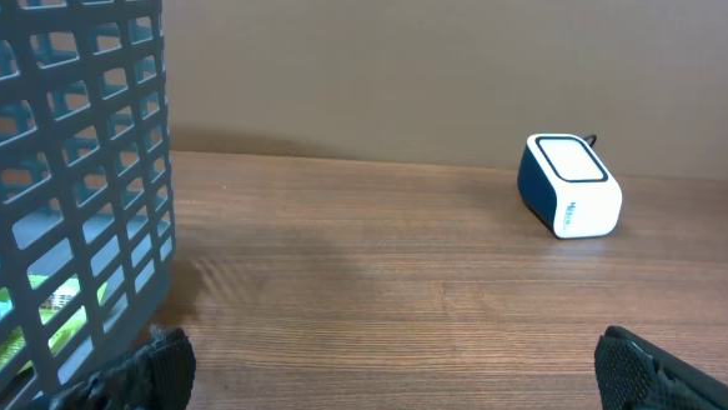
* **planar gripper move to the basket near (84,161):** 161 mm to the left; 2 mm up
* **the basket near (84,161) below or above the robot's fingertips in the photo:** above
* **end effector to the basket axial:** 125 mm
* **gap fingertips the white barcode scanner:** 416 mm
